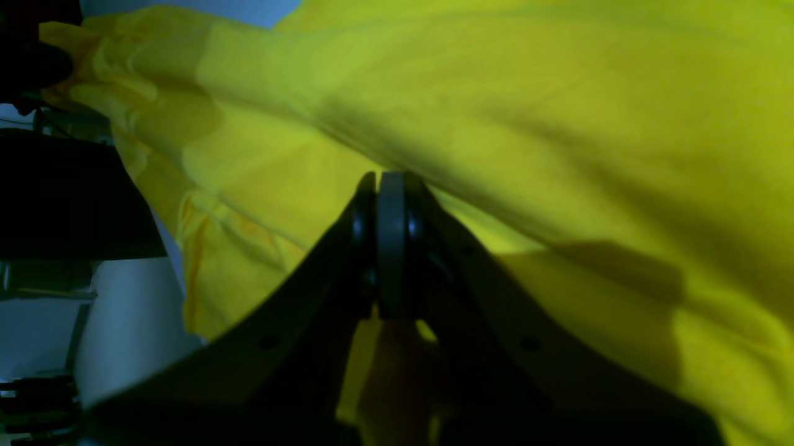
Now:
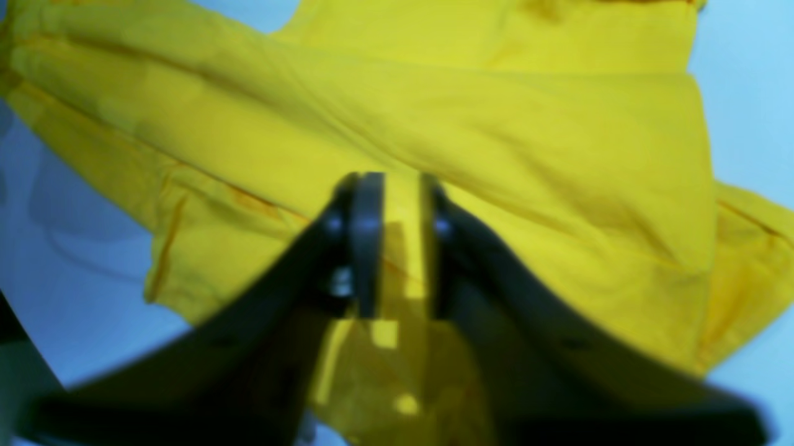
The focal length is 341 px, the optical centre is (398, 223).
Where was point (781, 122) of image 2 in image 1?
out of view
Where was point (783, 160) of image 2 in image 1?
out of view
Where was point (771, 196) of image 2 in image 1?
out of view
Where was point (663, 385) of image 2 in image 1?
on the gripper
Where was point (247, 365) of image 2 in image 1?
on the gripper
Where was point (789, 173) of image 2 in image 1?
out of view
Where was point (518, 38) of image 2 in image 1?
out of view
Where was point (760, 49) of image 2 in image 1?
out of view
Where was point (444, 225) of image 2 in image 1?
on the gripper
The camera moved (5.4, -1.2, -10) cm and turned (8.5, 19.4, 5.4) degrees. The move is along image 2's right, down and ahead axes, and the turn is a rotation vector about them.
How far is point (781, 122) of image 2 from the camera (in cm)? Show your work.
Match in image 1: out of view, so can't triangulate
Depth ≈ 12.7 cm
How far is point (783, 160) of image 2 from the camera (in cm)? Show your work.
Match in image 1: out of view, so can't triangulate
Depth ≈ 12.5 cm
